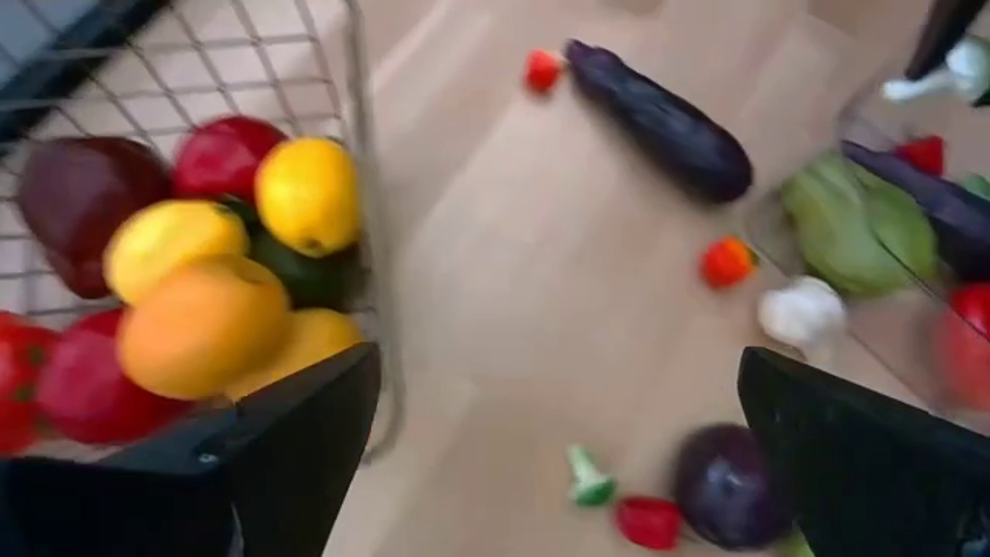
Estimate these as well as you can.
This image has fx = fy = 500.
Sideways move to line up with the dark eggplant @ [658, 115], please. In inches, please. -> 3.7 in to the right.
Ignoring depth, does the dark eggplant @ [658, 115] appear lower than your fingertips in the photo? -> No.
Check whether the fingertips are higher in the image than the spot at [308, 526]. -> Yes.
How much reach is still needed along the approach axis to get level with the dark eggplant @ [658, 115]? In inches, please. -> 9.9 in.
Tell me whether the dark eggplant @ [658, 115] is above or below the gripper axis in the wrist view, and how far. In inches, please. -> 1.9 in up.
